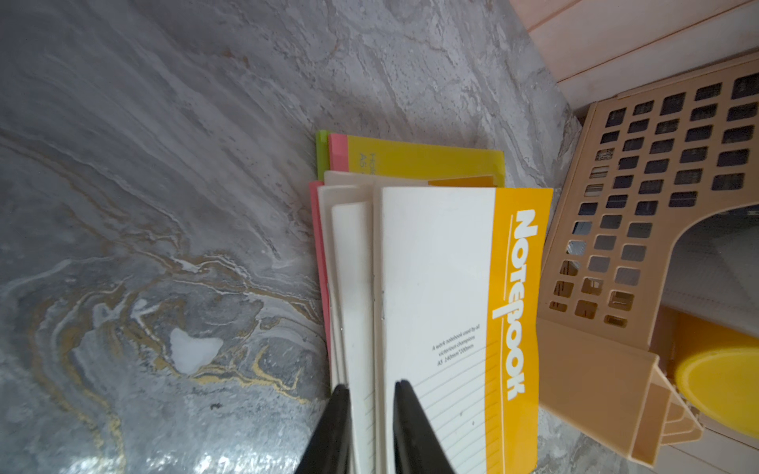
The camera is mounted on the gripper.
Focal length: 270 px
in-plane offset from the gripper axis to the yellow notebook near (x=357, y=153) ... Left by 1 cm and up by 6 cm
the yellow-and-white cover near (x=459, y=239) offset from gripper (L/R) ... Right by 5 cm
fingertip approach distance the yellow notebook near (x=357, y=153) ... 9 cm
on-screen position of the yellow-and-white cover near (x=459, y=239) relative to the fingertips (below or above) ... Above
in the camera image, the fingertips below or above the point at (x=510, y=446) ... Above
